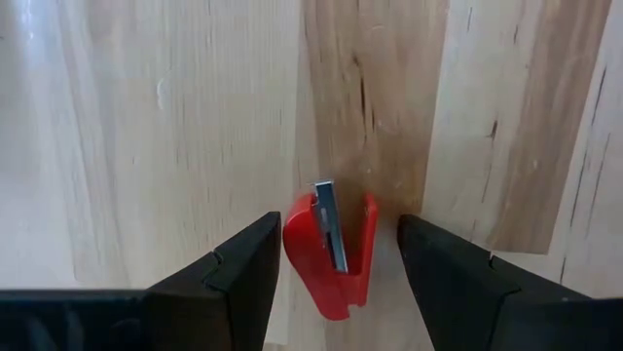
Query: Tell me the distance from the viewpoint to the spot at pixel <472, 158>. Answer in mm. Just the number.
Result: 99
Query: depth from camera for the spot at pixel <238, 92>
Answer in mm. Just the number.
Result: 100
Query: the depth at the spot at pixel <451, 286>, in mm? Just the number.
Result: 74
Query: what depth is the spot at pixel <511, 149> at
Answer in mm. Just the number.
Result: 98
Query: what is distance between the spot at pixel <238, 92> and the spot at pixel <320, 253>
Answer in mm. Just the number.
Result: 56
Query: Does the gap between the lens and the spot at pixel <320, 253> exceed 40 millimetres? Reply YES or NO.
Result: YES
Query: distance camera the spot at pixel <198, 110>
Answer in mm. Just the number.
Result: 103
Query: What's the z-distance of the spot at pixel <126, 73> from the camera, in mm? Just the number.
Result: 102
